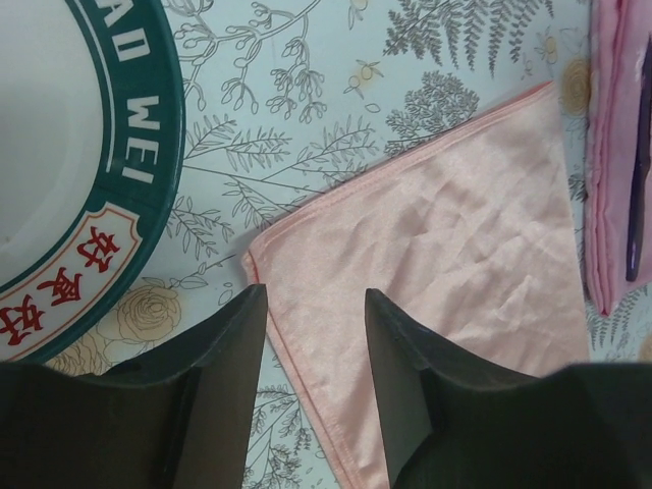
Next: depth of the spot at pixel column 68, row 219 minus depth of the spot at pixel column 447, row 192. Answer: -3.7 in
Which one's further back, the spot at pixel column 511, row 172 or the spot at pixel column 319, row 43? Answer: the spot at pixel column 511, row 172
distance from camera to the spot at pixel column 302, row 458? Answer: 9.1 in
